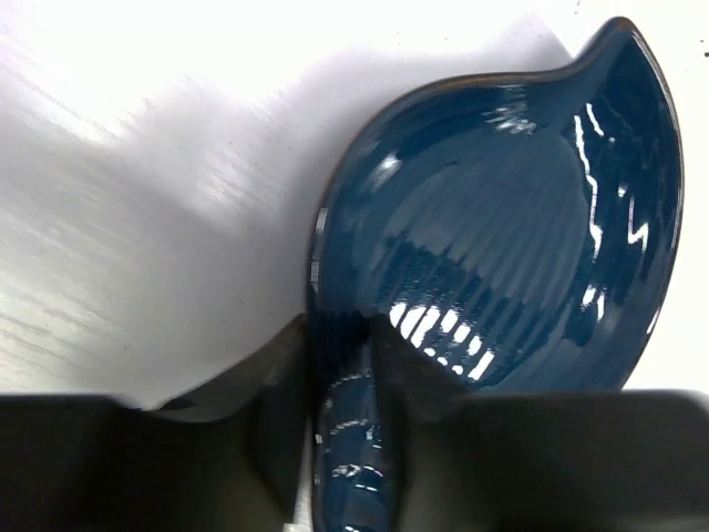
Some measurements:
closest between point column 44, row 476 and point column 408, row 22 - point column 44, row 476
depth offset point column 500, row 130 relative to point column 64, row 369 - 2.1 cm
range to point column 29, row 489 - 2.9 cm
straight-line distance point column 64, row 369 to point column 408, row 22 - 14.9 cm
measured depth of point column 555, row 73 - 14.0 cm
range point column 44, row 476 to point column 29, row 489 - 0.1 cm
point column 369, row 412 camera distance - 14.0 cm
